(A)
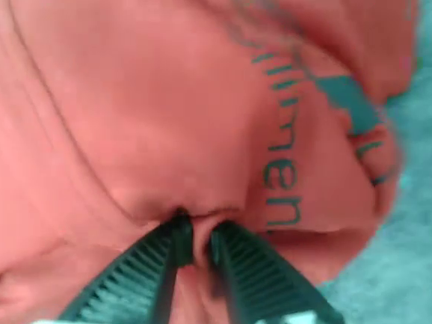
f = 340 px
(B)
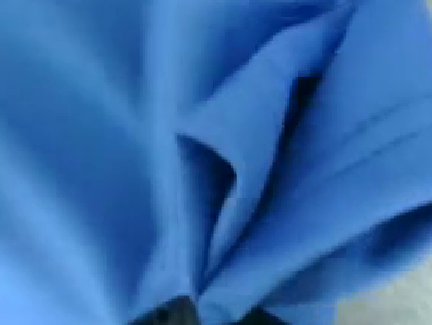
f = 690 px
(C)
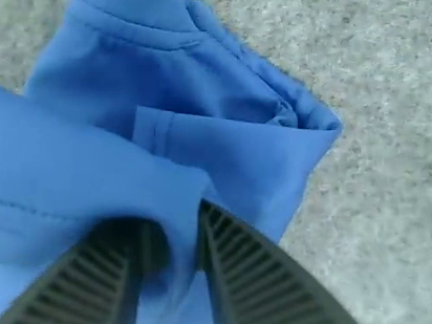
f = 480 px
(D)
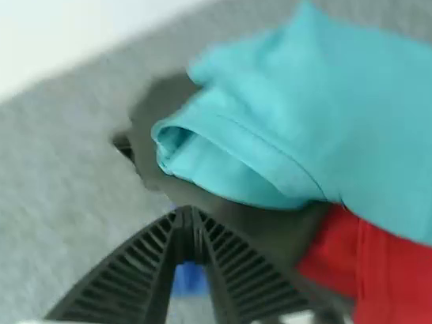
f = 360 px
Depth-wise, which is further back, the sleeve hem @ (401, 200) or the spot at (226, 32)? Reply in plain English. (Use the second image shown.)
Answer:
Comparing the spot at (226, 32) and the sleeve hem @ (401, 200), the more distant object is the spot at (226, 32).
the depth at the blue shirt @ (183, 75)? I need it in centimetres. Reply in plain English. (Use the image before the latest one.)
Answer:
Along the camera's viewing axis, the blue shirt @ (183, 75) is 15.8 cm out.
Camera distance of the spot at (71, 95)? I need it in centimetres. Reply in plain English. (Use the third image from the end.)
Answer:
Along the camera's viewing axis, the spot at (71, 95) is 15.7 cm out.
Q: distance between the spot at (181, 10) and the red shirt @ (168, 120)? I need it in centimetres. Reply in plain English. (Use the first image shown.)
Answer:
Measured point to point, the spot at (181, 10) and the red shirt @ (168, 120) are 4.1 cm apart.
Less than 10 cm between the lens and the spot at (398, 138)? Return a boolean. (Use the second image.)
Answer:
false
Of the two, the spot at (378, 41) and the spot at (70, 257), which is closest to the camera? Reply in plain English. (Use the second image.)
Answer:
In the comparison between the spot at (378, 41) and the spot at (70, 257), the closer to the camera is the spot at (378, 41).
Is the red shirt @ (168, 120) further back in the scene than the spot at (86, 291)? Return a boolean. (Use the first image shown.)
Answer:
true
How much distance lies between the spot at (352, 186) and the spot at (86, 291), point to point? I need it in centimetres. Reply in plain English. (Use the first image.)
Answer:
Between the spot at (352, 186) and the spot at (86, 291), the distance is 10.5 cm.
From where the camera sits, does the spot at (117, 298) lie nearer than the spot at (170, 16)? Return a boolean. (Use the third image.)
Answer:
true
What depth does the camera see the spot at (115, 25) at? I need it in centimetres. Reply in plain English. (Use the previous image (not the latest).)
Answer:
The distance between the camera and the spot at (115, 25) comes out to 15.4 cm.
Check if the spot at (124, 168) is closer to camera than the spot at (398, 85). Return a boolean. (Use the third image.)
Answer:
true
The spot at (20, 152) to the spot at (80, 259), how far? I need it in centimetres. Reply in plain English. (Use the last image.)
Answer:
As the crow flies, the spot at (20, 152) to the spot at (80, 259) is 11.6 cm.
